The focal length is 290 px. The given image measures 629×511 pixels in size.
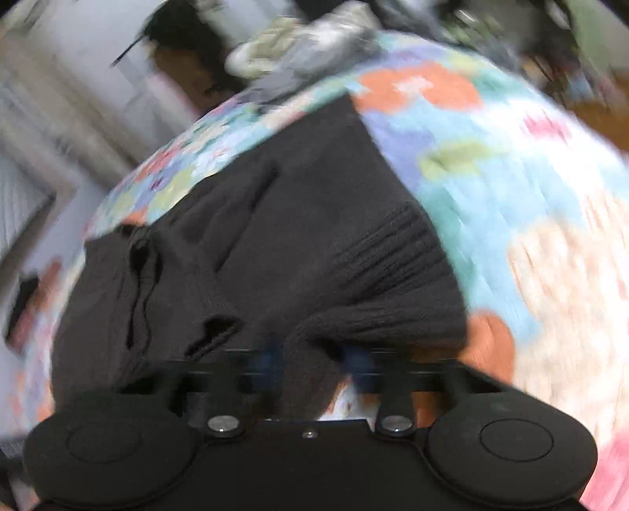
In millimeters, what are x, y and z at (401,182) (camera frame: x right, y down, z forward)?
(61, -60, 180)

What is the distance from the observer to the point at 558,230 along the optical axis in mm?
113

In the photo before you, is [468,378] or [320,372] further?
[320,372]

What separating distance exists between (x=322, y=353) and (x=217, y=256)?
0.454 feet

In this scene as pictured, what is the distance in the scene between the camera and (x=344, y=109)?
282 millimetres

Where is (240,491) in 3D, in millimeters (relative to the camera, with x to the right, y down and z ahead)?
(-12, 37, 39)

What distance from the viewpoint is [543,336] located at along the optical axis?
0.09 metres

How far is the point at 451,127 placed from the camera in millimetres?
206

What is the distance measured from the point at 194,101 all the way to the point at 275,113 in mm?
952

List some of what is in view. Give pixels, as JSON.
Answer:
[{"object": "sweater", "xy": [274, 235]}]

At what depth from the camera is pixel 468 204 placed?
154 mm

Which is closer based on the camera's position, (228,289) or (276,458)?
(276,458)

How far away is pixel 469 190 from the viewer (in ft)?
0.53

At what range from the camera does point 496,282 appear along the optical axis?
120mm

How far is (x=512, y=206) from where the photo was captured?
0.450 feet

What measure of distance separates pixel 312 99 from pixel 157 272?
0.34 m

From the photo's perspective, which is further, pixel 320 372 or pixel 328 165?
pixel 328 165

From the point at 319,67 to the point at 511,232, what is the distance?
1.484ft
